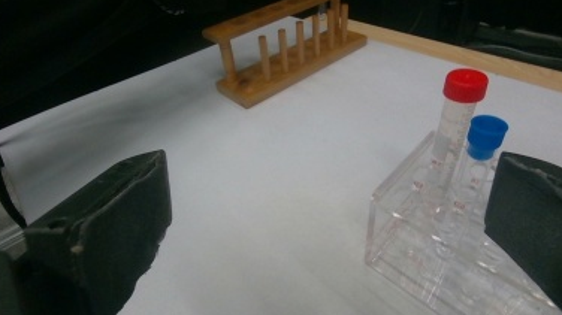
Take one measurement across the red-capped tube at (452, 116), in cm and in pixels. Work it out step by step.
Actual size: about 6.8 cm
Opposite edges: (427, 181), (472, 68)
Size in the image = sqrt((472 - 427)^2 + (181 - 68)^2) = 122 px
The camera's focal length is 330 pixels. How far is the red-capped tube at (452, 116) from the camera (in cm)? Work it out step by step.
Depth = focal length * actual size / size in the image = 330 * 6.8 / 122 = 18.4 cm
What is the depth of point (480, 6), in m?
1.702
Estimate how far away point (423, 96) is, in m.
0.390
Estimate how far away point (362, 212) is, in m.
0.266
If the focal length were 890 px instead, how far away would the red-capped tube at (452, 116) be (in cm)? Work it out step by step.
Depth = focal length * actual size / size in the image = 890 * 6.8 / 122 = 49.6 cm
